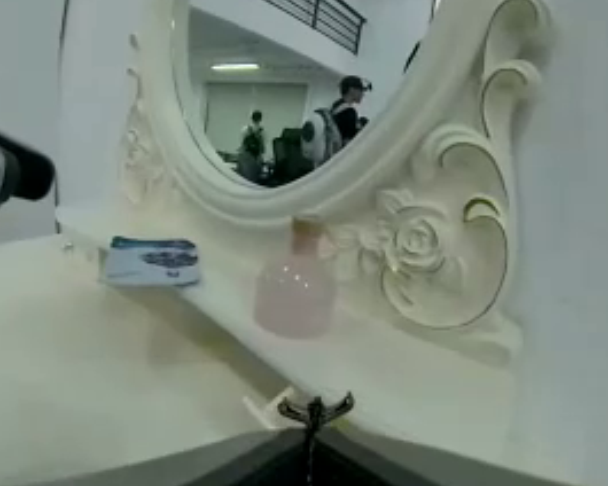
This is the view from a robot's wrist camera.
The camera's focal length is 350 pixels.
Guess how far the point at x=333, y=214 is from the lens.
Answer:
0.362 m
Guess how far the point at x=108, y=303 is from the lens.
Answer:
0.468 m
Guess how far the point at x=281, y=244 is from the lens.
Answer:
0.410 m
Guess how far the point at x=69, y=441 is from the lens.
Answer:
0.246 m
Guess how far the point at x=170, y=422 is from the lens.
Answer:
0.292 m
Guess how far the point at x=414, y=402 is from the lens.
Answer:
0.244 m
